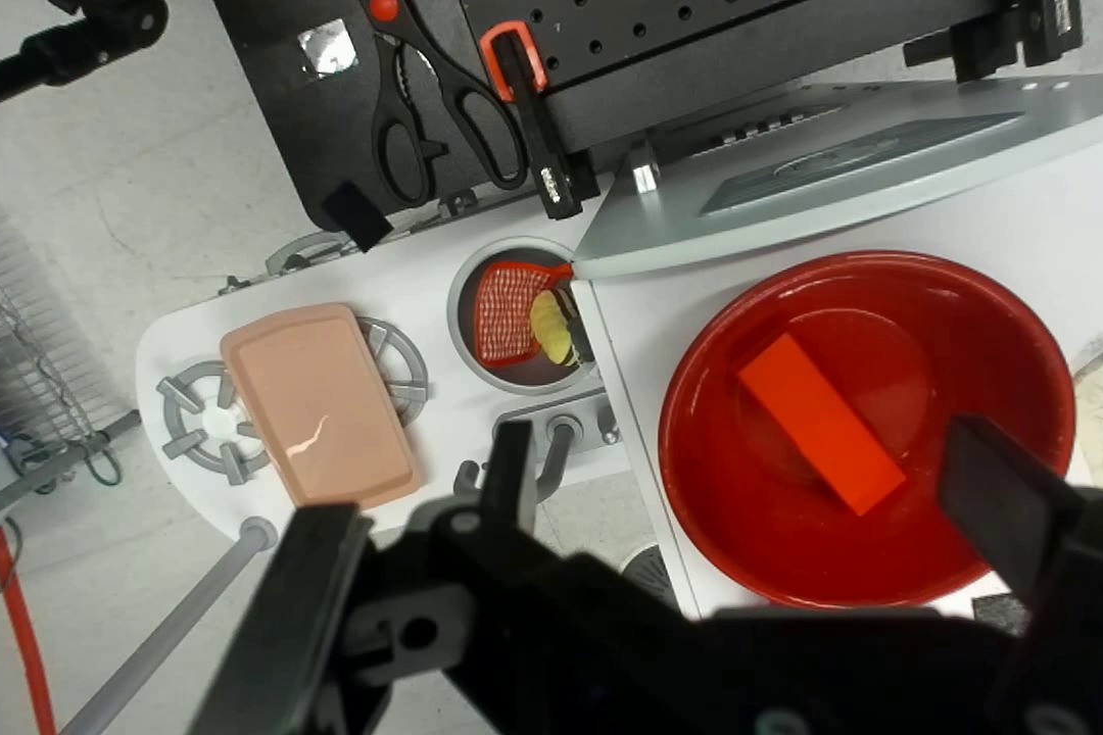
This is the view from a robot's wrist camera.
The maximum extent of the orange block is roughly 87 mm.
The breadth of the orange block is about 28 mm.
